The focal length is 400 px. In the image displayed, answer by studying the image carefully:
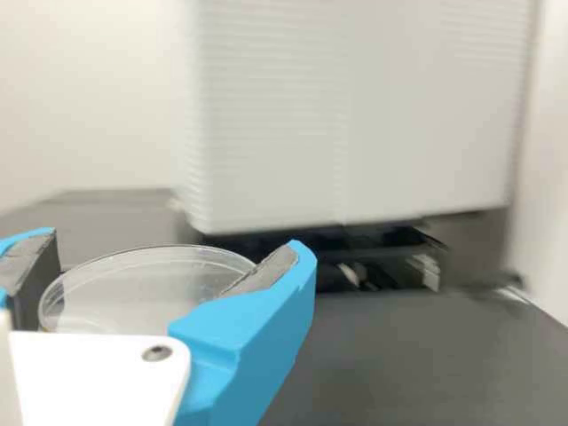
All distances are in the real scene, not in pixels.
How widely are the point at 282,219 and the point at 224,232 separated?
0.051 meters

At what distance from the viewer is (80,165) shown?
917 mm

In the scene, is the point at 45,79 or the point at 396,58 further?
the point at 45,79

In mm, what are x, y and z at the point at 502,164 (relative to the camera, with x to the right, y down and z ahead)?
(203, -44, 372)

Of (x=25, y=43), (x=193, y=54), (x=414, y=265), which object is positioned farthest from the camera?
(x=25, y=43)

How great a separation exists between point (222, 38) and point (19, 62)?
78.5cm

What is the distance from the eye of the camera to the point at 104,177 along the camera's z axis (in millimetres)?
927

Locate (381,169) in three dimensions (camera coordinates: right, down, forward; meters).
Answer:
(0.085, -0.037, 0.348)

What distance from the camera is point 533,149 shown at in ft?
1.216

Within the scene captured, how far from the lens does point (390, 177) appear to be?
1.152 ft

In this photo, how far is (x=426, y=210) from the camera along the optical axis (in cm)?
36.7

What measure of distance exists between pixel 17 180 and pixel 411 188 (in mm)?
915

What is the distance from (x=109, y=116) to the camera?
0.899 metres

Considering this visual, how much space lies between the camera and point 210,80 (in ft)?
0.991

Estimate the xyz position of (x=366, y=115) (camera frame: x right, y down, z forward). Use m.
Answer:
(0.068, -0.080, 0.332)

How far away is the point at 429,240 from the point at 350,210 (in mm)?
125

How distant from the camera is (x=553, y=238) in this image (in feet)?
1.201

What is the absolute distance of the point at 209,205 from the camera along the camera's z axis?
326 mm

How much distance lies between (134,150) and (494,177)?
0.773 metres

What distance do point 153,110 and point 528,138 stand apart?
2.504ft

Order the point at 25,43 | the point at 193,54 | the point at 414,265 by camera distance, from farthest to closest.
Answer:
the point at 25,43, the point at 414,265, the point at 193,54

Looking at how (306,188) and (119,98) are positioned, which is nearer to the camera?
(306,188)

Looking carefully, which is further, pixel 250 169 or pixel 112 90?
pixel 112 90
